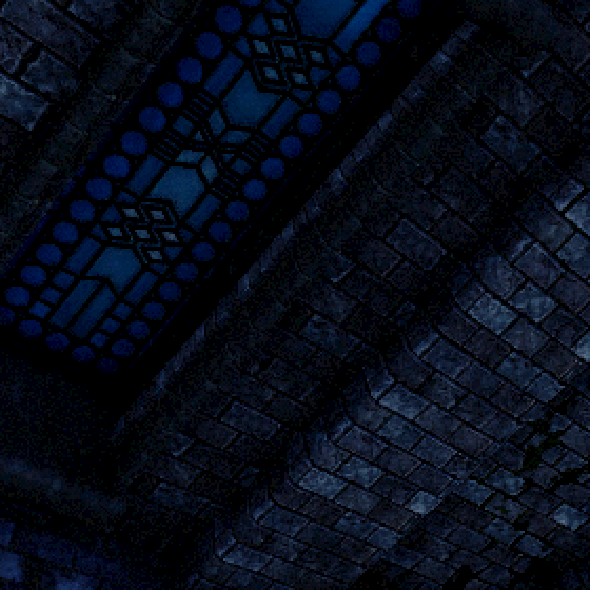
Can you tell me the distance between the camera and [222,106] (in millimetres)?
3652

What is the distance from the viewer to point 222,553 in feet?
14.6

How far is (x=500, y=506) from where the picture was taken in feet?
16.4

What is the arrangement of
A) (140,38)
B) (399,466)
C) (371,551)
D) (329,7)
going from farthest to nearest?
(371,551), (399,466), (329,7), (140,38)

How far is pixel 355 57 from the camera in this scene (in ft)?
11.7

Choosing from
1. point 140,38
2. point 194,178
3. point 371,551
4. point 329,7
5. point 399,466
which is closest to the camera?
point 140,38

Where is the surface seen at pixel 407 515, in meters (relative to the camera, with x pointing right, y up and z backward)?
(0.76, -1.44, -4.47)

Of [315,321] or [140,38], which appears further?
[315,321]

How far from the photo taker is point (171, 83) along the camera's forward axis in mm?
3563

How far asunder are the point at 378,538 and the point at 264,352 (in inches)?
61.9

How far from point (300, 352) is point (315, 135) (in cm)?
127

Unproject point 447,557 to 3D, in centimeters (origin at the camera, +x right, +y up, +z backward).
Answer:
(120, -201, -523)

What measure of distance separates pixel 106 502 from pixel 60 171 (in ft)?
6.46

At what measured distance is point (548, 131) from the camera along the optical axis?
344 centimetres

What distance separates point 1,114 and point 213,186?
1147 mm

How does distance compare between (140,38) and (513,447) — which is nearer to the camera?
(140,38)

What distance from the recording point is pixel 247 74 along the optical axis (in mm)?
3573

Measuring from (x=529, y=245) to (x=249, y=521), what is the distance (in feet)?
7.91

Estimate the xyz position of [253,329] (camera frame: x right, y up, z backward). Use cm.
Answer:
(-19, -17, -357)

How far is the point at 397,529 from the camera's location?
179 inches

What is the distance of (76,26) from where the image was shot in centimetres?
297

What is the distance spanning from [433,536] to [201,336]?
8.23 ft
